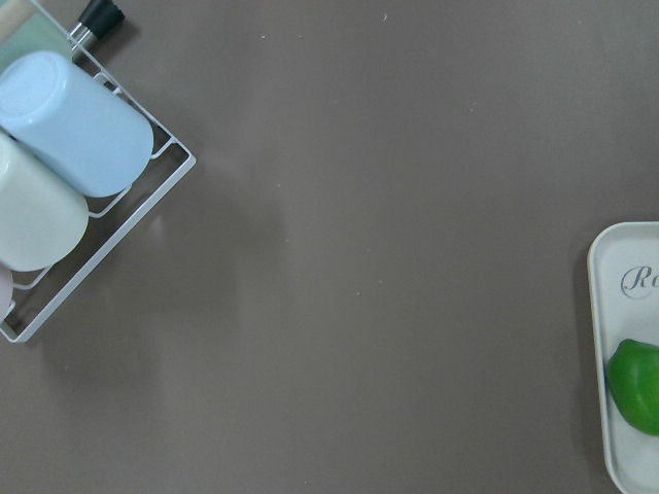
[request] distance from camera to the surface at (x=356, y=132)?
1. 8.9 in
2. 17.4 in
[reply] 2.
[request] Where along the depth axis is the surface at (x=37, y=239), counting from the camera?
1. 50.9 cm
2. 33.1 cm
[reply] 2.
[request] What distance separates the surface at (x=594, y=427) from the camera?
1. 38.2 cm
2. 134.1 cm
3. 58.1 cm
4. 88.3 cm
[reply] 1.
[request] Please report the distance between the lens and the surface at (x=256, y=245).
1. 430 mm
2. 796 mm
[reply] 1.
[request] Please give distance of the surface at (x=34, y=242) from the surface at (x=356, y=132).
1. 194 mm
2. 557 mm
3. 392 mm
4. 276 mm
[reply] 4.
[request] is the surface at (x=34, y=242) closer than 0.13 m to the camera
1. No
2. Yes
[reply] 1.
